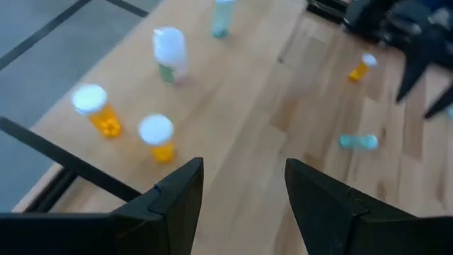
Which way — left or right — should the gripper slide to line up with the blue bottle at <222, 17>?
Options: left | right

left

left or right: the white cap at <156, 130> position relative to gripper in the image?
Options: right | left

left

would the white cap at <156, 130> travel farther from the camera or closer to it on its way to the blue bottle?
Options: farther | closer

farther

robot gripper, avoid the blue bottle: which vertical image direction?
Options: down | up

down

Take the blue bottle as the reference point: in the frame, is the white cap at <156, 130> up or down from it?
Options: down | up

down

